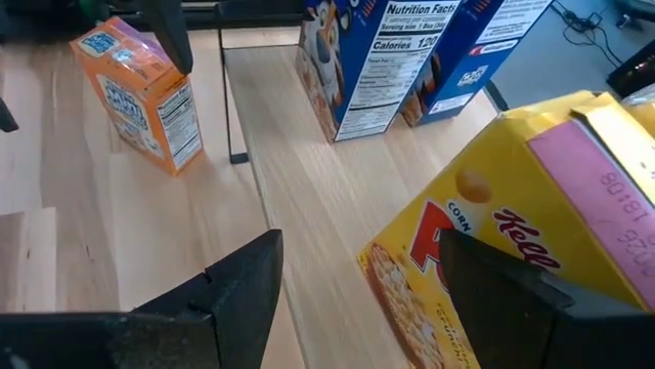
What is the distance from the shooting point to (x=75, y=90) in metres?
0.352

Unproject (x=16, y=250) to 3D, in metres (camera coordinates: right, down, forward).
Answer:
(-0.265, 0.055, 0.274)

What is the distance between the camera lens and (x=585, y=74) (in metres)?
2.171

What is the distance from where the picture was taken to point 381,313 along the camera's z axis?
172 millimetres

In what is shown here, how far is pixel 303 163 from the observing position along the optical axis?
202 millimetres

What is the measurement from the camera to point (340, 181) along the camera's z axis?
0.662ft

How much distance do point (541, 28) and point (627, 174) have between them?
2.876m

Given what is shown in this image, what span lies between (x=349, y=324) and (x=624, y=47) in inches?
127.25

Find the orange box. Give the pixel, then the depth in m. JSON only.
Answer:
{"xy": [138, 92], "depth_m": 0.240}

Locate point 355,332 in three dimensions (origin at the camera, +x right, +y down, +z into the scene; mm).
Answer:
(11, 73, 164)

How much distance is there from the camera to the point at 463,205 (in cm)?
9.4

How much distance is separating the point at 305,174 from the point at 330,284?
6.5cm

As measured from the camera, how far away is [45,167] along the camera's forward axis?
0.310 m

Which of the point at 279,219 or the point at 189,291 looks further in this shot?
the point at 279,219

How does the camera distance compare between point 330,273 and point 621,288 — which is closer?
point 621,288

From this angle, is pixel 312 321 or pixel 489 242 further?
pixel 312 321

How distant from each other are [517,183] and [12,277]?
0.364 m

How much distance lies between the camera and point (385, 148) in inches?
8.71
